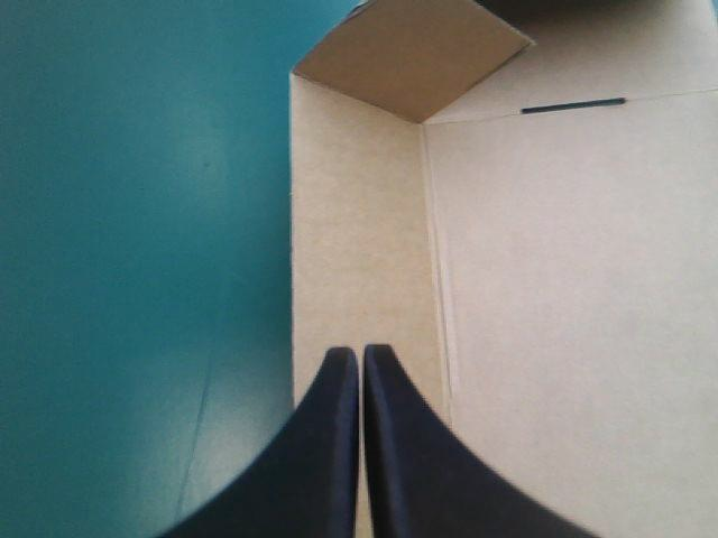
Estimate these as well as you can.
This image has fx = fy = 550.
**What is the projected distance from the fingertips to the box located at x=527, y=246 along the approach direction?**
roughly 19.4 centimetres

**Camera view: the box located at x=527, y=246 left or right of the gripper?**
right

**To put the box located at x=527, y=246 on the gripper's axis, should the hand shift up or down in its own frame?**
down

